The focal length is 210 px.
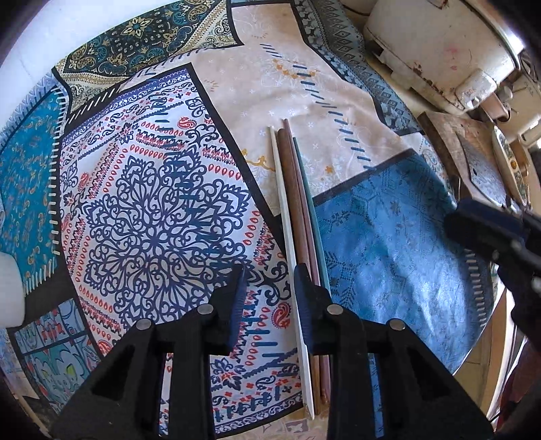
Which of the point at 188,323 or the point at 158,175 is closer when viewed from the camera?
the point at 188,323

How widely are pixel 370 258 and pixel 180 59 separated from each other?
0.903 ft

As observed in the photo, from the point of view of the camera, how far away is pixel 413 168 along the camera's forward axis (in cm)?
16.7

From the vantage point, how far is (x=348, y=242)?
0.147 metres

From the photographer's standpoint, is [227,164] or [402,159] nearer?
[227,164]

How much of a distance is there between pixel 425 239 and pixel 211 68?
10.92 inches

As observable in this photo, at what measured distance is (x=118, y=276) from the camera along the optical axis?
0.114 metres

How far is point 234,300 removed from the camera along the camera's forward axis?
83mm

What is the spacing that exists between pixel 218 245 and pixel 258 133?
9.1 centimetres

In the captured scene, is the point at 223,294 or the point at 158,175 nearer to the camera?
the point at 223,294

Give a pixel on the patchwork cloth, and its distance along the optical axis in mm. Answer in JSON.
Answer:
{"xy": [149, 203], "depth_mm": 131}

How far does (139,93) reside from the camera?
0.154 meters

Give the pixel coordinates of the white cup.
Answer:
(8,288)

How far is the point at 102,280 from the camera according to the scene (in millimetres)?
111

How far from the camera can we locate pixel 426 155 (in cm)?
18.8

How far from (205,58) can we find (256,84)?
7.4cm

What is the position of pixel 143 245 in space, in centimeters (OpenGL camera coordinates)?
(-8.8, -1.9, -12.3)

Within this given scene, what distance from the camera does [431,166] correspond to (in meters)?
0.188

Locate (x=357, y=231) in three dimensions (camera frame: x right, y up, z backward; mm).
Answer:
(67, -10, -150)
